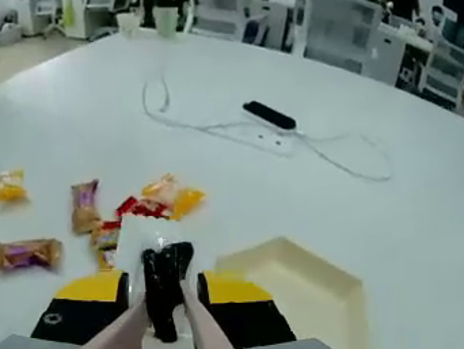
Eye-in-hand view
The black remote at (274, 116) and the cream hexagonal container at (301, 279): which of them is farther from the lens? The black remote
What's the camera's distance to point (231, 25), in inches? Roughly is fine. 74 in
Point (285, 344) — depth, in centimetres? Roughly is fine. 7 cm
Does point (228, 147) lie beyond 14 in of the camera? Yes
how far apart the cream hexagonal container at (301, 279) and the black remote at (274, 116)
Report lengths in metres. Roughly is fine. 0.34 m
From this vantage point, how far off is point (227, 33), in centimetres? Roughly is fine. 191 cm
